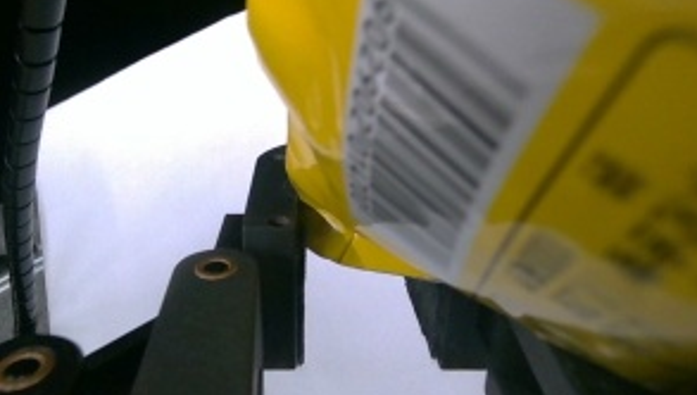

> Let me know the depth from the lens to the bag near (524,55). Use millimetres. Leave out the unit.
42
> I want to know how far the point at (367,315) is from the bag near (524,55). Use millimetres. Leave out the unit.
198
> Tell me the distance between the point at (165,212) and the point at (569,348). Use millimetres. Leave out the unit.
267
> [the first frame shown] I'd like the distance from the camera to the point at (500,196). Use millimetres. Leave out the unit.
52
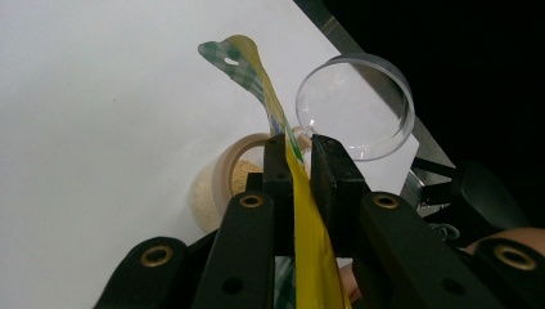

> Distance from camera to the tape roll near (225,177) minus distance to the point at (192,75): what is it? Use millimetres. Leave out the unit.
-107
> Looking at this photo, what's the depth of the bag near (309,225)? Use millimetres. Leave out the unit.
82
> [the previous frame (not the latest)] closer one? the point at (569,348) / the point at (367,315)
point at (569,348)
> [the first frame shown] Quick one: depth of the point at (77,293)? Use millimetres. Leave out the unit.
274
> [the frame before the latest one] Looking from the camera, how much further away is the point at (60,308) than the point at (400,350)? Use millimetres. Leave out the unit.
53
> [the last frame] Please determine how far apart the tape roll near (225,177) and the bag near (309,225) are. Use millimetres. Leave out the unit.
118
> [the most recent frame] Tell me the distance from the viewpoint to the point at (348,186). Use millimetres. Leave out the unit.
79
